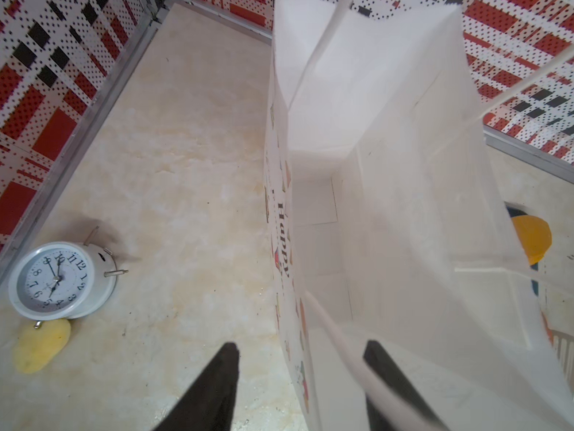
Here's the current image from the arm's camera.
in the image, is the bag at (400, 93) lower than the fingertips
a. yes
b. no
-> b.
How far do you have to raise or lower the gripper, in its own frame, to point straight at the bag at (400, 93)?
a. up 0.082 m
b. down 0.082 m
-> a.
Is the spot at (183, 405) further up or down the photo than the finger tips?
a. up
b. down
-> b.
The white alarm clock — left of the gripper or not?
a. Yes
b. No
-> a.
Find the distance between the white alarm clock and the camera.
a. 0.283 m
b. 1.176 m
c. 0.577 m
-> a.
